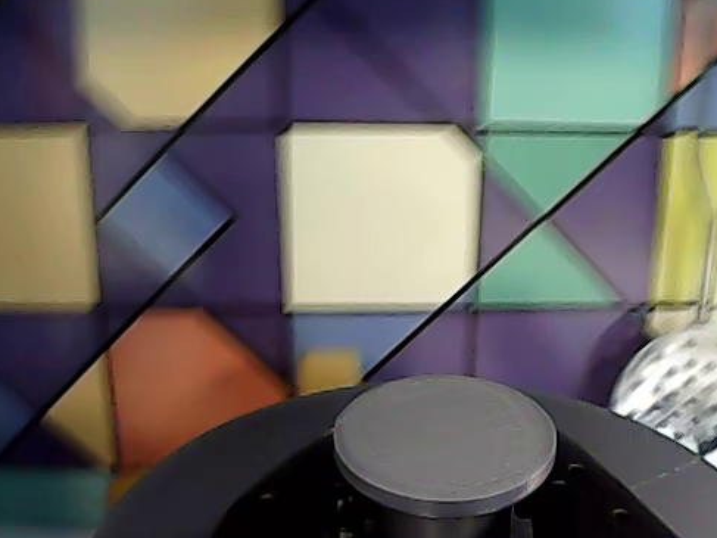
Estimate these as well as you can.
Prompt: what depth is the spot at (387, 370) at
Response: 30.8 centimeters

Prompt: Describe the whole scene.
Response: The background is a surface patterned with purple, cream, tan, teal, blue, orange and yellow shapes, crossed by dark diagonal lines. A shiny metal utensil with holes and a thin handle is at the right edge. At the bottom is a dark, rounded piece of equipment with a flat grey disc in front of it.

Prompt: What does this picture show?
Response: A dark gripper with a round grey disc sits in front of a colourful geometric-patterned surface, with a perforated metal utensil at the right edge.

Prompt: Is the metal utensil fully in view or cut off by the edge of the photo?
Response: It is partly cut off by the right edge of the photo.

